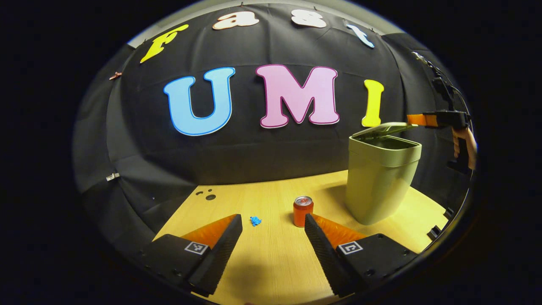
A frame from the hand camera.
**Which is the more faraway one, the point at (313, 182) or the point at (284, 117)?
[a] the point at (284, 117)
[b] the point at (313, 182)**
[b] the point at (313, 182)

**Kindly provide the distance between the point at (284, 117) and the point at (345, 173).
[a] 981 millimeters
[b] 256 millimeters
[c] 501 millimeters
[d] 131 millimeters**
[c] 501 millimeters

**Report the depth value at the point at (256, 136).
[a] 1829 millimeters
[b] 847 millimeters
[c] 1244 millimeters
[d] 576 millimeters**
[d] 576 millimeters

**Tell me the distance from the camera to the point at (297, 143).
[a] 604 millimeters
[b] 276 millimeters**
[a] 604 millimeters

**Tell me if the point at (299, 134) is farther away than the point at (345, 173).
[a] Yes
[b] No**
[b] No

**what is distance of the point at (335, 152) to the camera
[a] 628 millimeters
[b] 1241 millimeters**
[a] 628 millimeters

